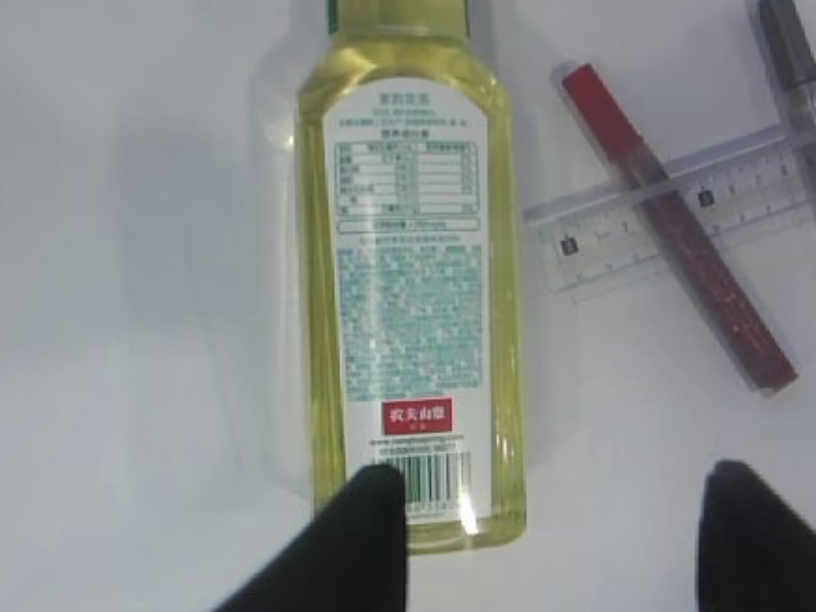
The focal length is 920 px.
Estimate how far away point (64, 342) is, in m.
0.285
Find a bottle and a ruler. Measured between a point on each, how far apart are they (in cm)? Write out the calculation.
Bottle: at (408, 198), depth ≈ 24.3 cm
Ruler: at (744, 185), depth ≈ 31.5 cm
Difference in the image plane ≈ 10.5 cm
Depth difference = 31.5 - 24.3 = 7.2 cm
Total distance = √(difference in the image plane² + depth difference²) = √(10.5² + 7.2²) = 12.7 cm
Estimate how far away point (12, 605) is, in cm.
28.1
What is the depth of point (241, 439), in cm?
29.4
